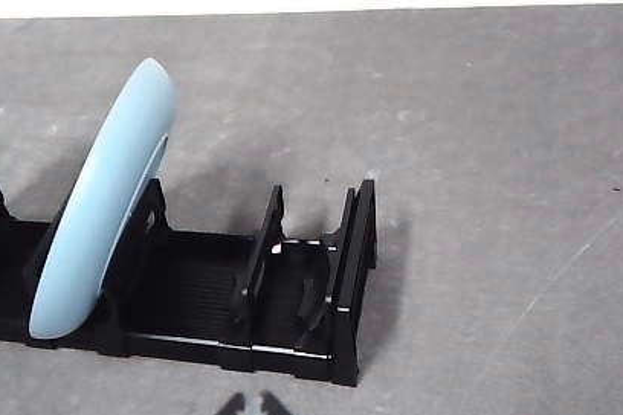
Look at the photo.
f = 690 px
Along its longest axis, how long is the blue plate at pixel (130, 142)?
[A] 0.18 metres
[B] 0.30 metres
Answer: [A]
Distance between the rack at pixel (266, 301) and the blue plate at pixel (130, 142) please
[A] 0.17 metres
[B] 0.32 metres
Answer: [A]
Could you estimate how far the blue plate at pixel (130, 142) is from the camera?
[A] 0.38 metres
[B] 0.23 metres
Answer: [A]
